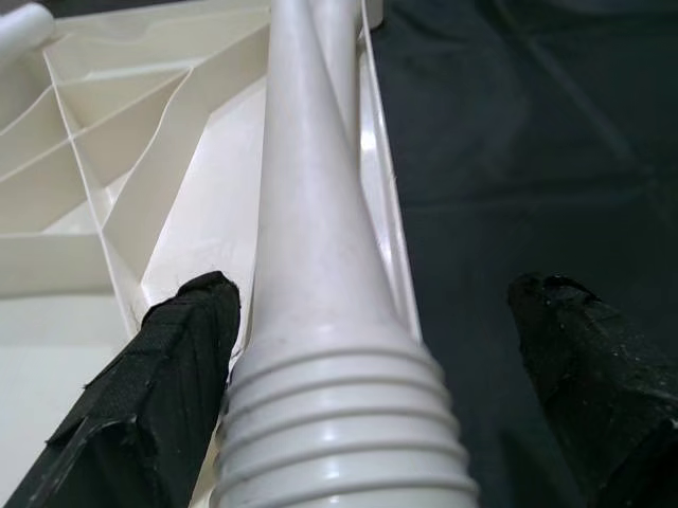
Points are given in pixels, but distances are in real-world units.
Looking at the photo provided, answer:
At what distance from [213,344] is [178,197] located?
108 millimetres

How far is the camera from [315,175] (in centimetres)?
11.0

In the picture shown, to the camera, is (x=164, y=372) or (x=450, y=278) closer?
(x=164, y=372)

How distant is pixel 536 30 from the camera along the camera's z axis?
1.275 ft

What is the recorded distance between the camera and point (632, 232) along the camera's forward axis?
0.195 meters

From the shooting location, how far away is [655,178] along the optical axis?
221mm

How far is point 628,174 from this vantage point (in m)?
0.226

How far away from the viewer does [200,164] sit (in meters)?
0.192

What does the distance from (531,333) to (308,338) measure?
0.155 ft

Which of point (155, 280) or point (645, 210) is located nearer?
point (155, 280)

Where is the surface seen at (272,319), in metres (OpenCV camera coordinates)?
(-0.013, 0.014, 0.084)

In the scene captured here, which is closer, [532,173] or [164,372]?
[164,372]

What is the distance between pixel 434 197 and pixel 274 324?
166mm

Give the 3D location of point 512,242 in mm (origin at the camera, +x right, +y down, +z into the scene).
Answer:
(80, -2, 200)

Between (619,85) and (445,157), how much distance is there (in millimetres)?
147

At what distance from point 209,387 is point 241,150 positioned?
14.1cm

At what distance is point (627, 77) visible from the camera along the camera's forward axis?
0.303 m

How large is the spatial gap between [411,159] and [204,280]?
185mm

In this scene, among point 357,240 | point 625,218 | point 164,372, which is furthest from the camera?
point 625,218

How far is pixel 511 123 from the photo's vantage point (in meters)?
0.277

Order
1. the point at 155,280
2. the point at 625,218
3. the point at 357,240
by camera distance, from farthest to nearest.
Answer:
the point at 625,218
the point at 155,280
the point at 357,240

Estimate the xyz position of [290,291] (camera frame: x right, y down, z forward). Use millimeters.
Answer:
(-10, 9, 88)

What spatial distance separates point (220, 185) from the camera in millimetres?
184
